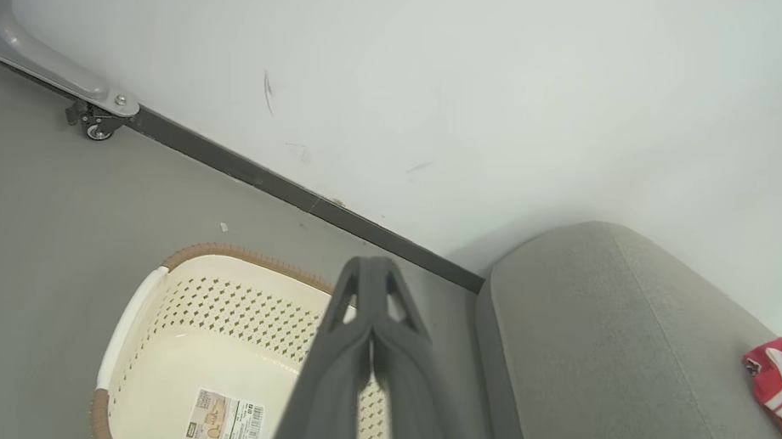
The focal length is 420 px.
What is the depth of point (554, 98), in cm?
56.9
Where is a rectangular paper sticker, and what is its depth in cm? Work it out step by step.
Position in the image: (225, 419)
Opposite edges: (192, 413), (260, 433)
Size in pixels = sqrt((260 - 192)^2 + (433 - 413)^2) = 71 px
Real size: about 7.7 cm
Distance from the camera = focal length * real size / size in pixels = 420 * 7.7 / 71 = 45.5 cm
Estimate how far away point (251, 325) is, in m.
0.486
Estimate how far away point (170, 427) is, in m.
0.415
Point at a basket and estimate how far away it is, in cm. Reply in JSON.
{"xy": [213, 333], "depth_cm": 48.0}
